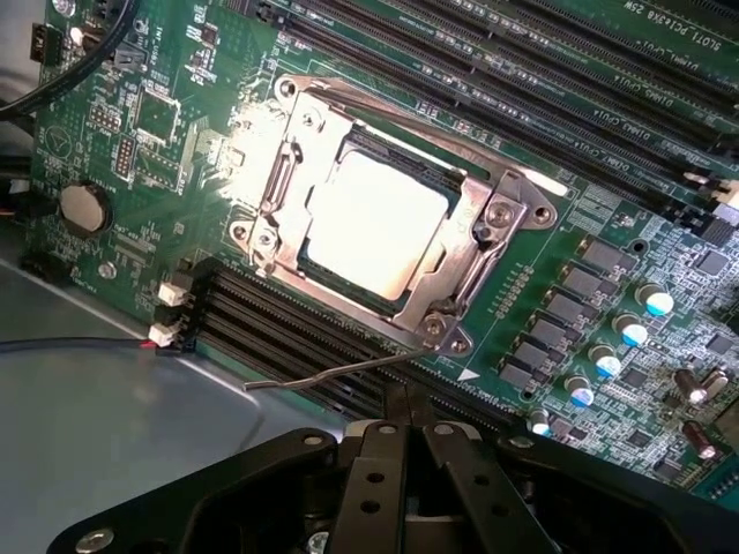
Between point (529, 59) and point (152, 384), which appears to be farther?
point (152, 384)

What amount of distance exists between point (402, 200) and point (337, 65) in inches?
1.87

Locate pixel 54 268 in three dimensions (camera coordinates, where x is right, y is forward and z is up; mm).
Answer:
(-138, 197, 6)

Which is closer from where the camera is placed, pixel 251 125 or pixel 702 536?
pixel 702 536

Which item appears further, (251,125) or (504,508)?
(251,125)

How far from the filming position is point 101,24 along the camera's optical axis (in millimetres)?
156

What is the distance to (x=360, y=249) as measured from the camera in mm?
156

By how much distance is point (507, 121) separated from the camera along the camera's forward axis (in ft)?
0.451

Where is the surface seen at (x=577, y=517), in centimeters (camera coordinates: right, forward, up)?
(4.3, 9.2, -4.8)

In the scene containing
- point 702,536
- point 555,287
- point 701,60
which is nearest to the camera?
point 702,536

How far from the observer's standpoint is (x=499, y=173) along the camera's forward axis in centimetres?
14.3

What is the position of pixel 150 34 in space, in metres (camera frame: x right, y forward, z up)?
(-0.076, 0.156, 0.086)

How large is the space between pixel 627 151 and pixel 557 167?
0.064ft

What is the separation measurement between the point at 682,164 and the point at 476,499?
0.370 feet

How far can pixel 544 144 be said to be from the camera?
137mm

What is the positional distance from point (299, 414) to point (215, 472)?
10.7 centimetres

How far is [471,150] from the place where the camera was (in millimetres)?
143

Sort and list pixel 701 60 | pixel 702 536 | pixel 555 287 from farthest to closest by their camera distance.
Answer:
pixel 555 287 → pixel 701 60 → pixel 702 536

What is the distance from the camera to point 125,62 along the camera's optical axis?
6.19 inches

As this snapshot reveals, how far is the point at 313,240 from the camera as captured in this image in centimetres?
16.0

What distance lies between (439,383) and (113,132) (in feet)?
0.517

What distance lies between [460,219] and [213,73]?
0.099 m

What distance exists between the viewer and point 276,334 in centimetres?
18.3
